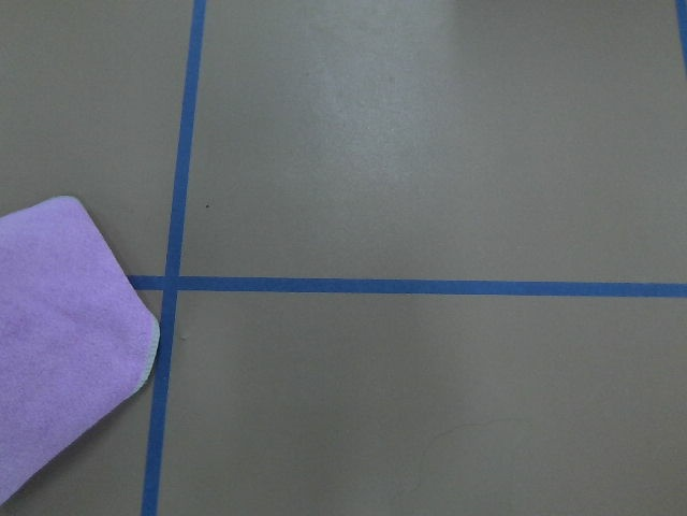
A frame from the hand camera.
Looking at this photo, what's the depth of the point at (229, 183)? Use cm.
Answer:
36.7
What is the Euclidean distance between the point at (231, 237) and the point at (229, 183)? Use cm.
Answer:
4.1
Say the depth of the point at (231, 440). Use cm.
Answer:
32.7
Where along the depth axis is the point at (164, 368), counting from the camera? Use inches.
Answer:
13.2
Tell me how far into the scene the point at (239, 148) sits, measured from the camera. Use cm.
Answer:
37.3
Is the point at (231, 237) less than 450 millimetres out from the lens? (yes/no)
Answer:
yes
